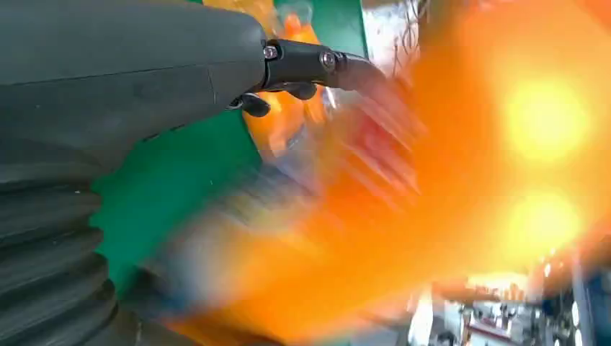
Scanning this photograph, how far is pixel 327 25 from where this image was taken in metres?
0.62

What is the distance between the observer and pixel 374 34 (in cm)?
82.2

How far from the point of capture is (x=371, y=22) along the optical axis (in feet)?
2.62

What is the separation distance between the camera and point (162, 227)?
0.34m

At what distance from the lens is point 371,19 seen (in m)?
0.79

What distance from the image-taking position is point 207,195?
1.295 feet
